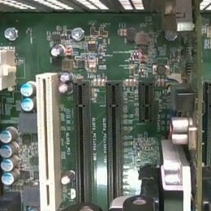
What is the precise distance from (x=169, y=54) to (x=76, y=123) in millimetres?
74

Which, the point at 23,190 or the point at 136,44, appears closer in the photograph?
the point at 136,44

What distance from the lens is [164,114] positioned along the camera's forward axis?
0.204 meters

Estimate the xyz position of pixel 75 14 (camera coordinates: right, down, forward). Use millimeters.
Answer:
(-18, -57, 203)

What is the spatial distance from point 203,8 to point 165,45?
36 millimetres

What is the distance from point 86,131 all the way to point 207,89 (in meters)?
0.081

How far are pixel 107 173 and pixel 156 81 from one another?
2.67 inches

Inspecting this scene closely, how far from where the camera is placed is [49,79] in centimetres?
19.8

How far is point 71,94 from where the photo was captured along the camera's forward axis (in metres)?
0.210

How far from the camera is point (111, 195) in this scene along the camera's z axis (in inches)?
8.53

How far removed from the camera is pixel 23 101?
20.9cm

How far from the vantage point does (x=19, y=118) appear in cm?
21.4

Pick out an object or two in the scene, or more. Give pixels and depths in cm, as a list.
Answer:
- gpu (178, 184): 12.6 cm

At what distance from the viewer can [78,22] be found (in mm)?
203

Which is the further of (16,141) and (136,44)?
(16,141)

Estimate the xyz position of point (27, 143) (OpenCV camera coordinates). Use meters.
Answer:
(-0.049, 0.024, 0.220)

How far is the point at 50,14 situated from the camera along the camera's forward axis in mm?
205
